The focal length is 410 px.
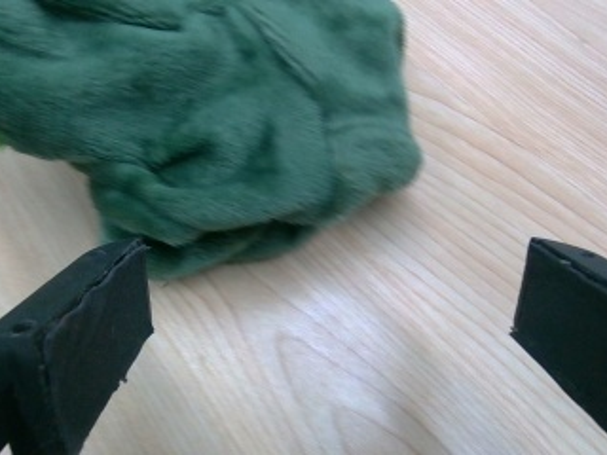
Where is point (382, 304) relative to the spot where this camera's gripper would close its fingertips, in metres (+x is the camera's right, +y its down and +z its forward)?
(0.020, 0.020, 0.030)

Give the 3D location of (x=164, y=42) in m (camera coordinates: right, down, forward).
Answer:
(-0.039, -0.052, 0.114)

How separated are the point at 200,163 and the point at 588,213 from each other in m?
0.150

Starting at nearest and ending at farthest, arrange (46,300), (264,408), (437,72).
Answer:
(46,300)
(264,408)
(437,72)

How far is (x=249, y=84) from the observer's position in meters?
0.126

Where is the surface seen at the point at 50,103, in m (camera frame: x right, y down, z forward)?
(-0.064, -0.031, 0.102)

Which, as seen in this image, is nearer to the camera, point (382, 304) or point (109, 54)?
point (109, 54)

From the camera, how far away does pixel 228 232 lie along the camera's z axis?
0.129 meters

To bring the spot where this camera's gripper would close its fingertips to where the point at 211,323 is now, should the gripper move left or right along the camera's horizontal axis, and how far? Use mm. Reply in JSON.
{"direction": "left", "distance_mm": 38}

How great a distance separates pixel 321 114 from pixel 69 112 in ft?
0.225

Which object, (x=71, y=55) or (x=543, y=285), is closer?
(x=543, y=285)

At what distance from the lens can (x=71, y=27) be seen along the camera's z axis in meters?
0.109

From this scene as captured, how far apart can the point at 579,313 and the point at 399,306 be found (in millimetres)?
71

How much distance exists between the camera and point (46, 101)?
10.2cm

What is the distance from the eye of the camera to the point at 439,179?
16.8 centimetres

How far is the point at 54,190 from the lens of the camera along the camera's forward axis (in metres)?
0.158

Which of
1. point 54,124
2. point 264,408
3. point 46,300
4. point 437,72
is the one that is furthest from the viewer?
point 437,72

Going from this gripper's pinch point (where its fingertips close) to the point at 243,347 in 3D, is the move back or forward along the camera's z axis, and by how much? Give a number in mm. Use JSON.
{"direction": "forward", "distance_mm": 21}

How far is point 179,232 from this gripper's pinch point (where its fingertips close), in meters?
0.043

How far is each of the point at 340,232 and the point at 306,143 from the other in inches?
1.79

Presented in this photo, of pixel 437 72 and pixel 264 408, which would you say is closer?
pixel 264 408

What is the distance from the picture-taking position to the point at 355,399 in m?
0.127

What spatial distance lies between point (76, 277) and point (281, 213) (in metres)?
0.058

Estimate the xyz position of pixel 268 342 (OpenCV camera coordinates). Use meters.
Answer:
(-0.012, 0.037, 0.134)

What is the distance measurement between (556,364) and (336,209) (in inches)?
2.59

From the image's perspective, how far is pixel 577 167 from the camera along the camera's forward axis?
174 mm

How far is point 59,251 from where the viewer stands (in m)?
0.146
